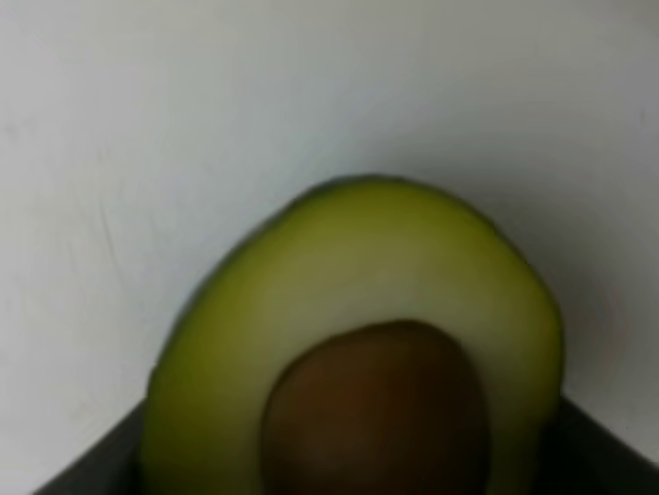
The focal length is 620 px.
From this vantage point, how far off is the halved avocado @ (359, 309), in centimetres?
8.3 cm
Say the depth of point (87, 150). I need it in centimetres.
12.3 cm
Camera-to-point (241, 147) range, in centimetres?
12.1 cm
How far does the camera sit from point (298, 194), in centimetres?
12.2 cm
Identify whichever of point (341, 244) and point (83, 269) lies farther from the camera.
Point (83, 269)
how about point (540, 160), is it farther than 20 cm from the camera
No
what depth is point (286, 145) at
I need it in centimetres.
12.1 cm
